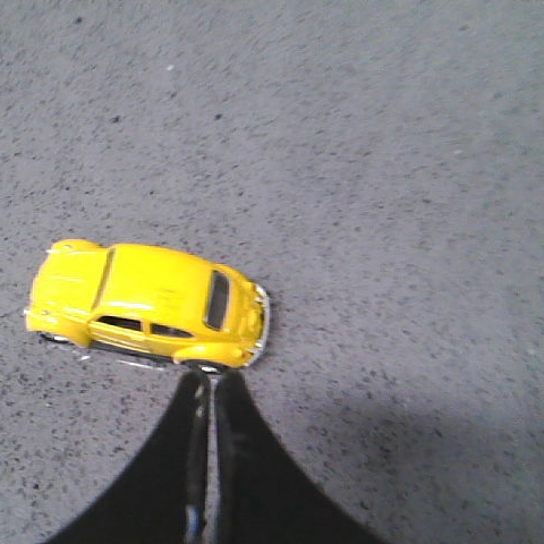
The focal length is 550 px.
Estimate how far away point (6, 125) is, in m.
0.33
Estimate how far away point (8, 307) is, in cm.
27.0
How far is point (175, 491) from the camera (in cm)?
7.2
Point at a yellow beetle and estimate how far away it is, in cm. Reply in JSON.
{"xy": [173, 305], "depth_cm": 23.0}
